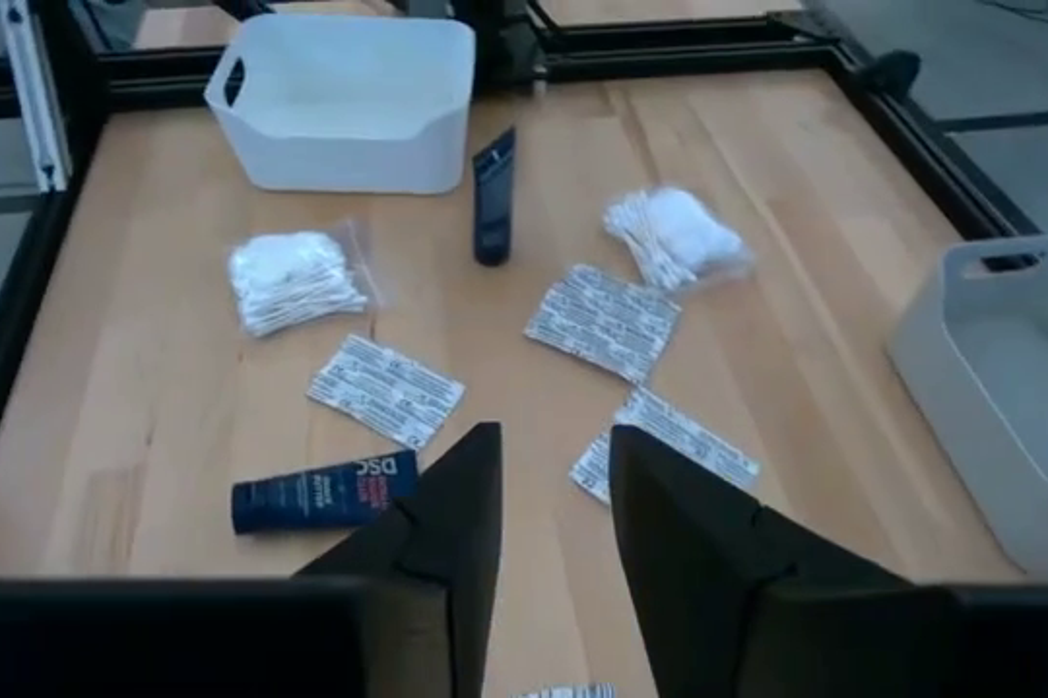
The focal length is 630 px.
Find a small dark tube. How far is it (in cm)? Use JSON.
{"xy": [336, 495], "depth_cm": 35.0}
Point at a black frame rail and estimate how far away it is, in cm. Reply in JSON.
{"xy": [556, 55], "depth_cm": 62.5}
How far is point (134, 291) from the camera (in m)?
0.456
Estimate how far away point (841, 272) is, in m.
0.485
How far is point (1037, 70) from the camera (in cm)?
234.3
